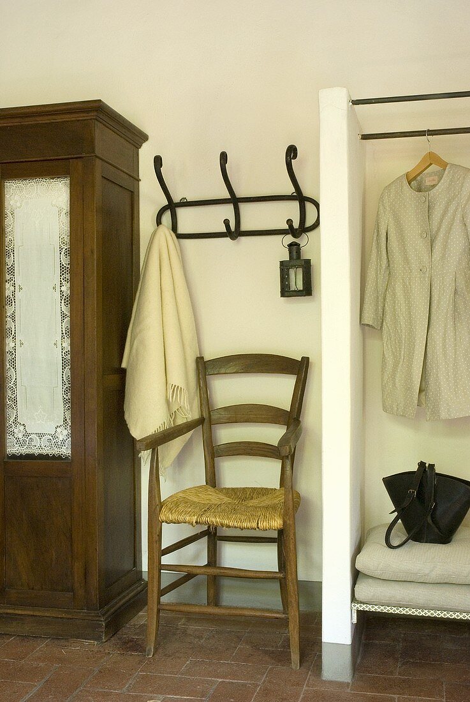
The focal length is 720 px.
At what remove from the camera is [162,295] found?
3000mm

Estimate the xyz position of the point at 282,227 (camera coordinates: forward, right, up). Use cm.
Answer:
(310, 20, 53)

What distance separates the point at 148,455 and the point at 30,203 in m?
1.14

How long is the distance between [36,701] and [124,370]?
4.31ft

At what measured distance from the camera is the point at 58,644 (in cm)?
269

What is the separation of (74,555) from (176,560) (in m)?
0.59

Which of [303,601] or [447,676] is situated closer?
[447,676]

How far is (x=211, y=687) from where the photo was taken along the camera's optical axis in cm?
233

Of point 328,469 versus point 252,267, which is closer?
point 328,469

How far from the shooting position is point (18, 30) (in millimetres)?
3367

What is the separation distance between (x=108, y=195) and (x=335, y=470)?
142cm

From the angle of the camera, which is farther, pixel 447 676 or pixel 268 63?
pixel 268 63

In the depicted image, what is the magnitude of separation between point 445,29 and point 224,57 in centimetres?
93

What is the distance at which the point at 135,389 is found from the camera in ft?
9.56

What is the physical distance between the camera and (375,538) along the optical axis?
2.60 m

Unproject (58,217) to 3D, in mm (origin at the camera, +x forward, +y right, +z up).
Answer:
(2811, -693, 524)

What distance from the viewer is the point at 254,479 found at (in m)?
3.13

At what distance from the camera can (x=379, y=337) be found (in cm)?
298

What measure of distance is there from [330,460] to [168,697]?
0.92 metres

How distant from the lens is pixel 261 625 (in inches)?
112

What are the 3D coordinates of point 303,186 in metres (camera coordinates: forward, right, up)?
(3.07, 0.29, 0.70)
